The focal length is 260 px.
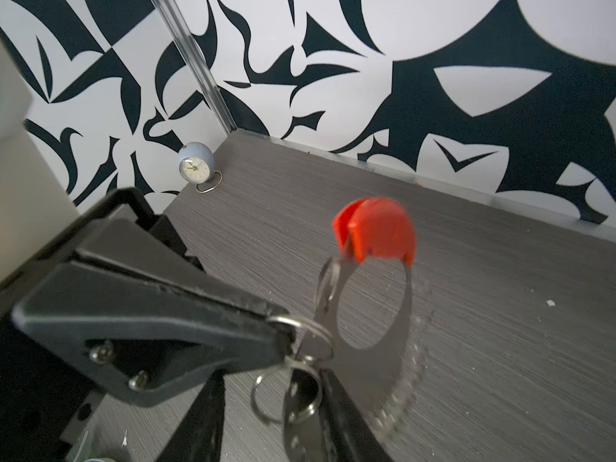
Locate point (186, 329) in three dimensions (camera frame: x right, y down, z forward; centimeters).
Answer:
(-3.7, 2.8, 7.3)

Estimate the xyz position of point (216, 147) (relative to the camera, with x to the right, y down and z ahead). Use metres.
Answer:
(-0.289, -0.244, 0.774)

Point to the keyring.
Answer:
(313,327)

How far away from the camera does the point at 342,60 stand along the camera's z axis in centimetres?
43.9

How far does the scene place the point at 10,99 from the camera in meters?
0.06

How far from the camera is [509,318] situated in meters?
0.36

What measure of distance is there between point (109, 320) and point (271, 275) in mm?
397

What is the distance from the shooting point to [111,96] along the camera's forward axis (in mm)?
509

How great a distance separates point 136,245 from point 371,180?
1.565 feet

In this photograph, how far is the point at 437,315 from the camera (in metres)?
0.38

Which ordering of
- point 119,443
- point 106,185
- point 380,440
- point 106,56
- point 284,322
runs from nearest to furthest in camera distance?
point 284,322, point 380,440, point 119,443, point 106,56, point 106,185

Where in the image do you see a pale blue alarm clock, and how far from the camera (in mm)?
(195, 168), 577 mm

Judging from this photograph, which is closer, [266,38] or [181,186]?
[266,38]

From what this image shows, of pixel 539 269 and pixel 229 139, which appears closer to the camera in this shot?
pixel 539 269

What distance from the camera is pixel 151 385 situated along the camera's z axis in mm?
95

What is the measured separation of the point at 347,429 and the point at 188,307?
52 millimetres

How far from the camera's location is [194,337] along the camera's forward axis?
7.5 centimetres

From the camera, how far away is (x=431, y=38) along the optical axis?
1.168 ft

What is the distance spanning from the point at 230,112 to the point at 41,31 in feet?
1.34
